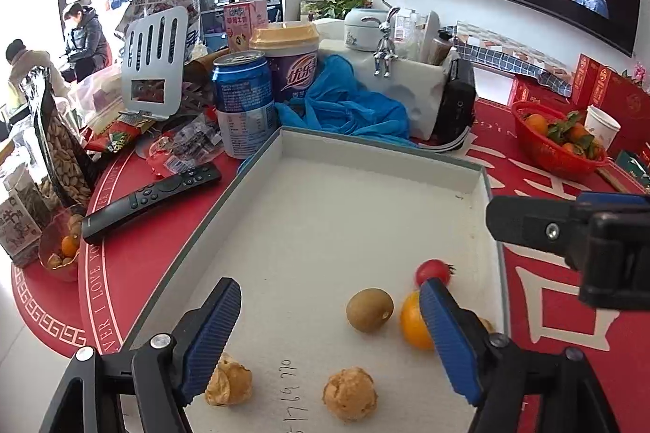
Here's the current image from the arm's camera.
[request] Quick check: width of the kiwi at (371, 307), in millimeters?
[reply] 28 mm.
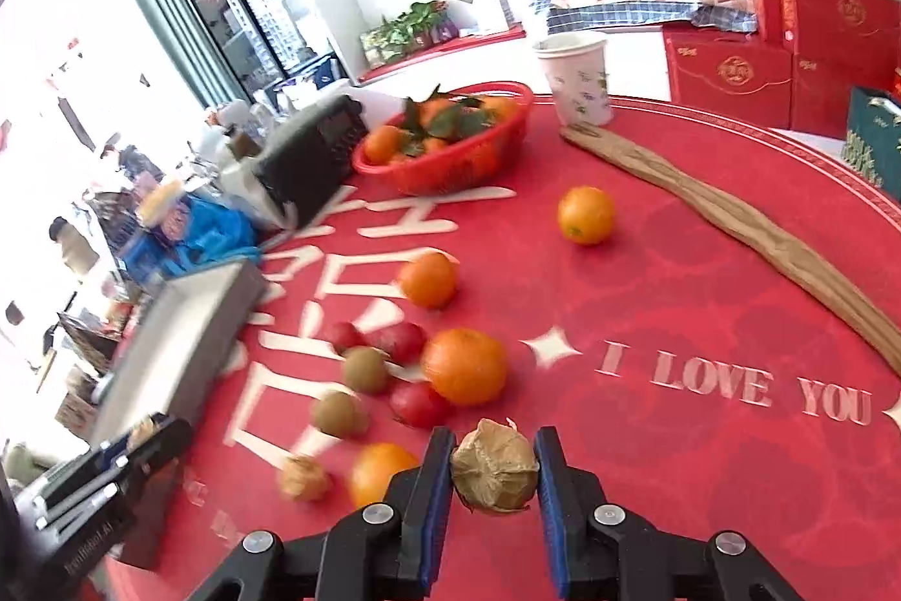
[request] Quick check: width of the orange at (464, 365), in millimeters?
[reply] 39 mm.
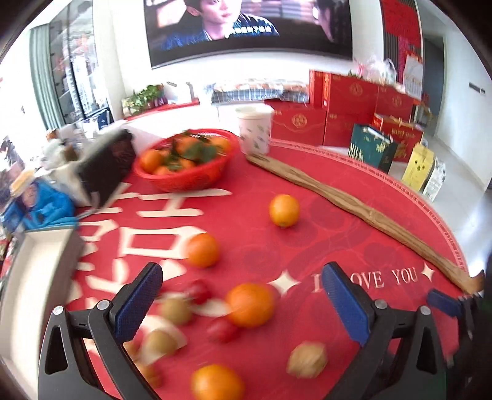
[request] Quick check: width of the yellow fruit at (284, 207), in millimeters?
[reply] 34 mm.
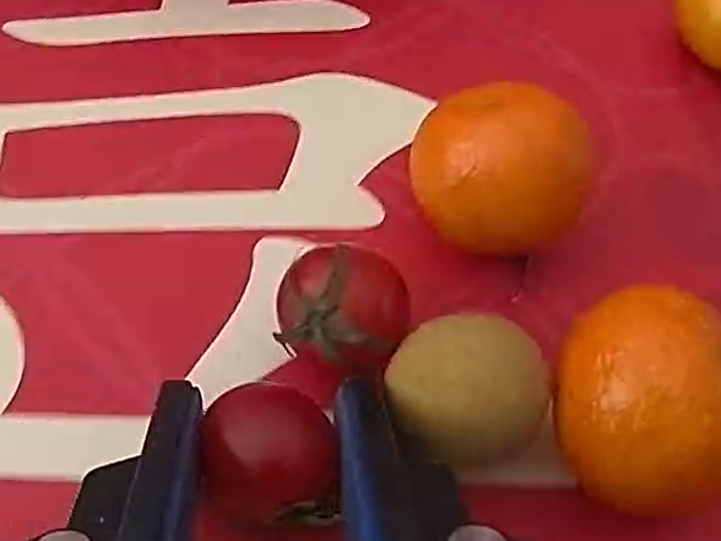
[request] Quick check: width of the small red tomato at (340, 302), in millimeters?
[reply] 22 mm.
